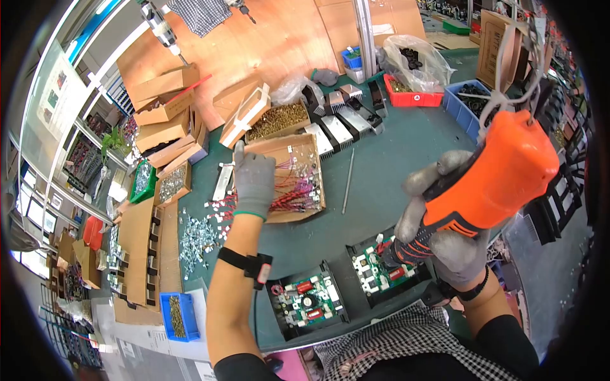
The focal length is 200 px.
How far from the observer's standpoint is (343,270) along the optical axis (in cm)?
38.3

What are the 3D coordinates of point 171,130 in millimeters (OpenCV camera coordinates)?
(-446, -178, 546)

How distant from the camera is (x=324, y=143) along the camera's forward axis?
20.44 inches

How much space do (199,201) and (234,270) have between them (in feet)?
1.396

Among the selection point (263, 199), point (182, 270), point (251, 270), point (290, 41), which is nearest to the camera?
point (251, 270)

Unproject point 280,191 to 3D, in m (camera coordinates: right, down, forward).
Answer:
(-0.052, 0.022, 0.488)

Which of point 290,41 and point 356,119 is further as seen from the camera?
point 290,41

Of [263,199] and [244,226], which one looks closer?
[244,226]

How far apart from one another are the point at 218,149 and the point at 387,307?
2.403ft

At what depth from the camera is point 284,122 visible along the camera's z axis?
0.606m

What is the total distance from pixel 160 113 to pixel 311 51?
628 mm

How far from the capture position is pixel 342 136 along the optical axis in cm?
52.5

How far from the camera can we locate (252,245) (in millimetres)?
300

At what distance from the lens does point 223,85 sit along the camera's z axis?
2.329 feet

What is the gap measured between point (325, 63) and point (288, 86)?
0.253 metres

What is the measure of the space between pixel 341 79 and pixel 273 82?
29.1 cm

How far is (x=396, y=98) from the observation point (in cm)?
53.1

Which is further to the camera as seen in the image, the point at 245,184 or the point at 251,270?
the point at 245,184

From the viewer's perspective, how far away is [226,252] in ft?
0.936

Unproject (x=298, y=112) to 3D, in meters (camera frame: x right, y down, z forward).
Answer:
(-0.010, -0.239, 0.638)

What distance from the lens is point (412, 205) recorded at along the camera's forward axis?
0.475 feet

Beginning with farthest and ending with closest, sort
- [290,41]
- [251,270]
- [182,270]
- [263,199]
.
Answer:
[290,41]
[182,270]
[263,199]
[251,270]

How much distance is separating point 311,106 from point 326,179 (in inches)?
9.05
